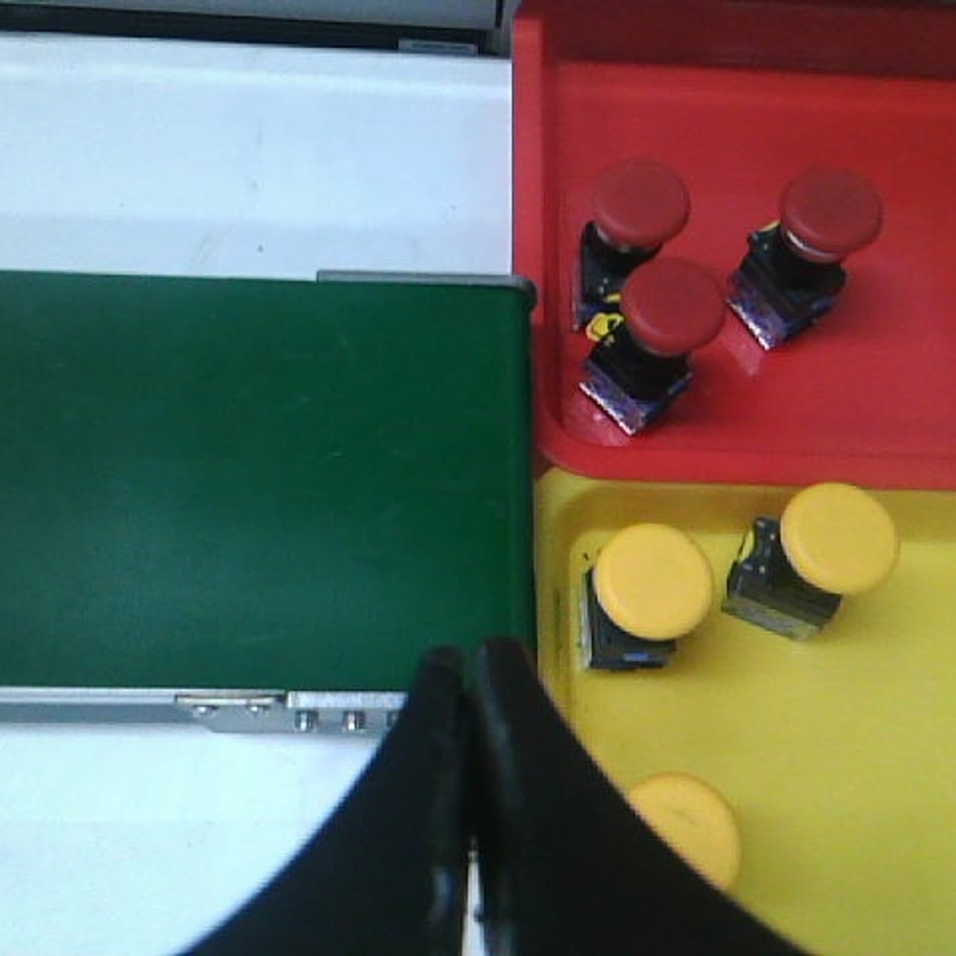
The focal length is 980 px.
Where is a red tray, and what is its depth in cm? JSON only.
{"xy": [955, 373], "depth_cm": 42.7}
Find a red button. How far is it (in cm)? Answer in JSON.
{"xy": [640, 198], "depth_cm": 36.2}
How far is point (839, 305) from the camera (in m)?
0.437
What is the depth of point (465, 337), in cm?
34.6
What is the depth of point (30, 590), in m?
0.304
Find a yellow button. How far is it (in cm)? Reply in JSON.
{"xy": [654, 576], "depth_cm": 30.8}
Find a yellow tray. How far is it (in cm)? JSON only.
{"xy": [909, 761], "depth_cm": 36.3}
